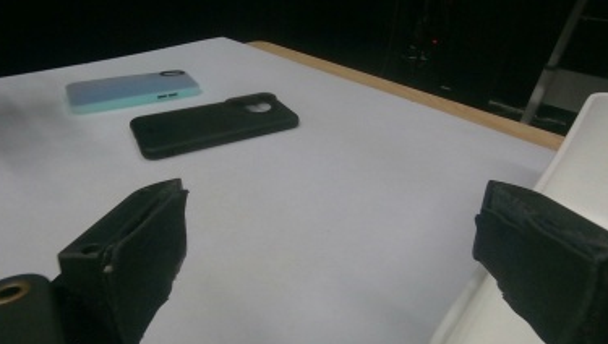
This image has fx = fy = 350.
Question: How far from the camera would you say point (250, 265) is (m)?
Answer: 0.225 m

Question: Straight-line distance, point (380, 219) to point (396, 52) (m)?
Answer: 1.464 m

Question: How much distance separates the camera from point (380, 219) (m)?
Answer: 0.268 m

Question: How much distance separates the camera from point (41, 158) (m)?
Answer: 0.309 m

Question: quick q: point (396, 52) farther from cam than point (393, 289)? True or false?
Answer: True

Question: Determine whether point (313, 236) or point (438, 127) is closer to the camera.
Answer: Point (313, 236)

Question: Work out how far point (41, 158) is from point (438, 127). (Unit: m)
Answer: 0.402 m

